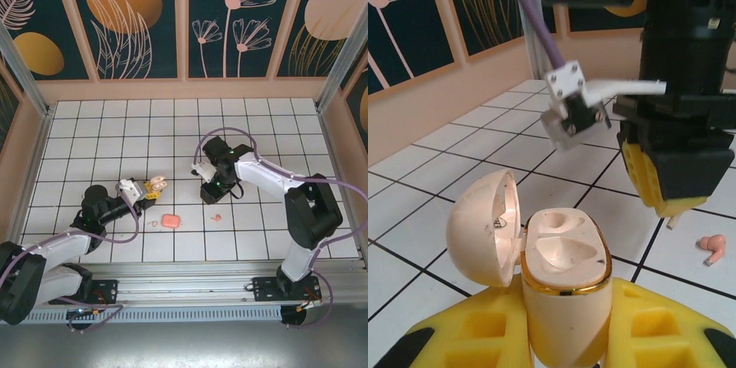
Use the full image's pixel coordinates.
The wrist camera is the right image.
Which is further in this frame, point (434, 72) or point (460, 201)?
point (434, 72)

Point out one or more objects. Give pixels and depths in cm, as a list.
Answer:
- empty socket [562,257]: 7.9 cm
- open charging case [564,299]: 6.3 cm

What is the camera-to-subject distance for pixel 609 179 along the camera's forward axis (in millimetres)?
406

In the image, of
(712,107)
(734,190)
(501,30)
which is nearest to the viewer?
(712,107)

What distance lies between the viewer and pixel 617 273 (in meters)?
0.281

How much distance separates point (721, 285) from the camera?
0.831ft

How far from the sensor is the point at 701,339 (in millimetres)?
58

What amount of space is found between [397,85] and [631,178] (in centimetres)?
49.5

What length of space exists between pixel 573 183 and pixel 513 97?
41.9cm

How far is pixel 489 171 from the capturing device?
18.62 inches

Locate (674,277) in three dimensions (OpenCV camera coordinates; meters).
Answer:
(0.110, 0.084, 0.267)

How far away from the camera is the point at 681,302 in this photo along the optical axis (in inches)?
9.72

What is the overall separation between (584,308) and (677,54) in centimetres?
17.8

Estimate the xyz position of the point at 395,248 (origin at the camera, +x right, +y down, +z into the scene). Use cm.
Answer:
(-18.3, 7.6, 35.7)

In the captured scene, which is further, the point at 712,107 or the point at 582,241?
the point at 712,107

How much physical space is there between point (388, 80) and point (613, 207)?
0.463m

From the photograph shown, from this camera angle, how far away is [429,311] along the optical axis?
0.280 meters

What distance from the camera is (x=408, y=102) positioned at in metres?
0.585
